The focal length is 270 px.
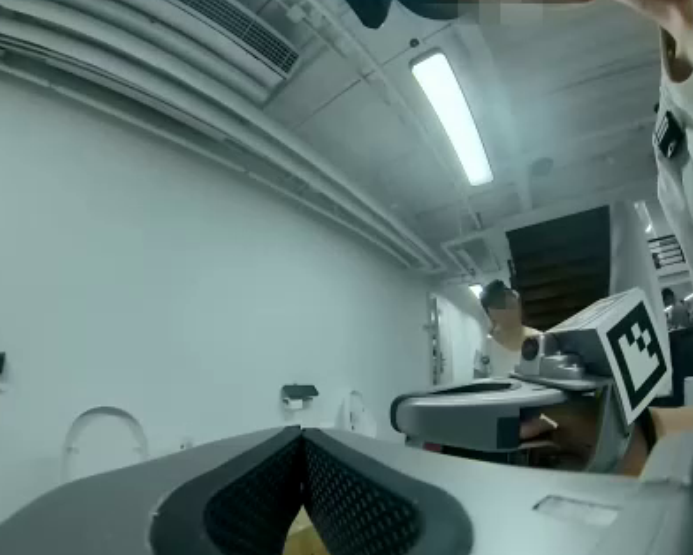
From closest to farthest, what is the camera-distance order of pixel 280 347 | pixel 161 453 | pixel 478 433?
pixel 478 433 < pixel 161 453 < pixel 280 347

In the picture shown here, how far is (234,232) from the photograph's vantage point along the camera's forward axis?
5.212 ft

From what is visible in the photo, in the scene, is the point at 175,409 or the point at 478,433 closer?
the point at 478,433

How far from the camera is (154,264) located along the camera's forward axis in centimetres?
113.4

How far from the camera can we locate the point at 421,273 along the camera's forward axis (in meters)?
4.058

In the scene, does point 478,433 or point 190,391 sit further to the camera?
point 190,391

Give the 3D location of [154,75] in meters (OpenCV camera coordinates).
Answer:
(-0.911, -1.059, 0.944)

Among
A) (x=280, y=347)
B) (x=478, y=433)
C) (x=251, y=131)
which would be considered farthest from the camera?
(x=280, y=347)

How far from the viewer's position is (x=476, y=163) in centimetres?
175.2

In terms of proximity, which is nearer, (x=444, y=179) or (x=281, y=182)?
(x=281, y=182)

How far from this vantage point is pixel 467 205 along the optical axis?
2480 millimetres

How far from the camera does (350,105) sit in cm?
166.2

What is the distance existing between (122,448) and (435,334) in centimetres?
398.9

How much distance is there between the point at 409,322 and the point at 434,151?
7.254 feet

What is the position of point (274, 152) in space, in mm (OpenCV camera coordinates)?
(-427, -795, 1559)

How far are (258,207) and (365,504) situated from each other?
6.346ft

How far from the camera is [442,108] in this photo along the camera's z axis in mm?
1359

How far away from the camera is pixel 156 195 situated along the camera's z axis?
1201 millimetres

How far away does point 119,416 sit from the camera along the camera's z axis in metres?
0.713

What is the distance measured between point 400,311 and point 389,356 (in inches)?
24.71

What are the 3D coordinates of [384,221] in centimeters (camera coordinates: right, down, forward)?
(37.2, -53.5, 259.7)

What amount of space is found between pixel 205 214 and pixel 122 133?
69.9 centimetres

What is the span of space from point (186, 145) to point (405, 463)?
180.1 cm
